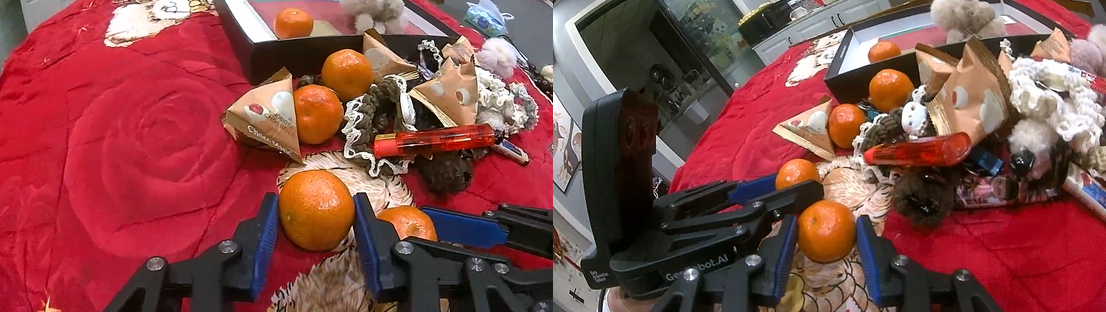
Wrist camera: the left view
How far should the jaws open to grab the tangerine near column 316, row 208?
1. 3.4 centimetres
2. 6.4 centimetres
1. 3.4 centimetres
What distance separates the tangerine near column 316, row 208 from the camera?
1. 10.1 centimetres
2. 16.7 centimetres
1. 10.1 centimetres
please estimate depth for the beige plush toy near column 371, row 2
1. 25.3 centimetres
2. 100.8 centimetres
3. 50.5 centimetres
1. 25.3 centimetres
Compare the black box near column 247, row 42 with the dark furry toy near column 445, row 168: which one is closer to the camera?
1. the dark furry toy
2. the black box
1. the dark furry toy
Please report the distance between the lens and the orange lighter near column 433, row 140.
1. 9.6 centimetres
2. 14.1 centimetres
2. 14.1 centimetres
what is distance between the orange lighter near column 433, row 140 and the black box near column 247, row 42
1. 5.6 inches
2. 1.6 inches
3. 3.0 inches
1. 5.6 inches
